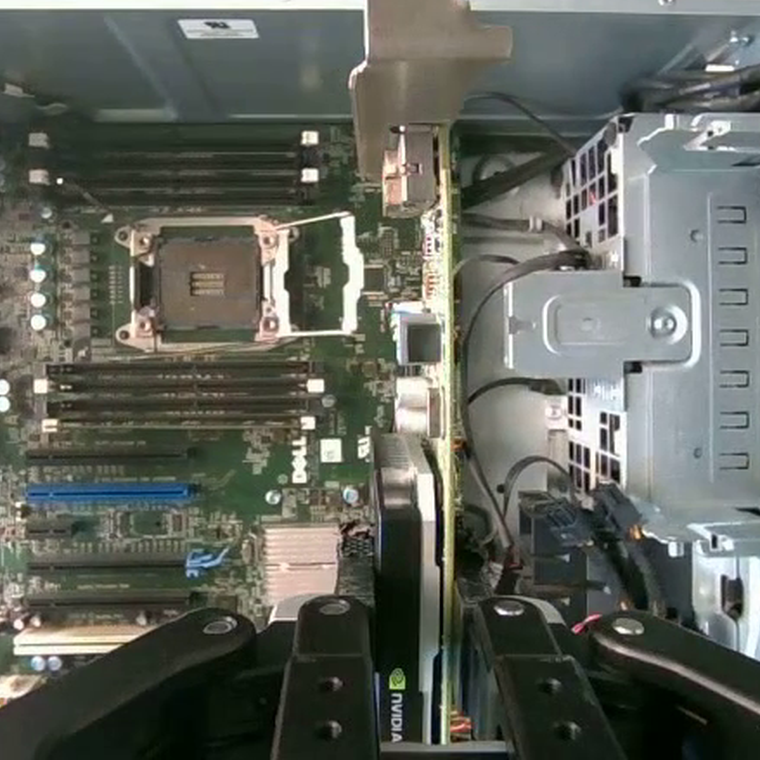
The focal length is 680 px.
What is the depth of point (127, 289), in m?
0.38
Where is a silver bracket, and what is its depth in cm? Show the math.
Pixel: (575, 326)
Endpoints: (506, 324), (691, 324)
Size in the image = 691 - 506 = 185 px
Physical size ~ 8.6 cm
Distance from the camera = focal length * physical size / size in the image = 680 * 8.6 / 185 = 31.6 cm
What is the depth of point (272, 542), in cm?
38.3
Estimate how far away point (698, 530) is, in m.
0.27
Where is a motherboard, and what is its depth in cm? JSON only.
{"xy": [194, 317], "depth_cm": 38.2}
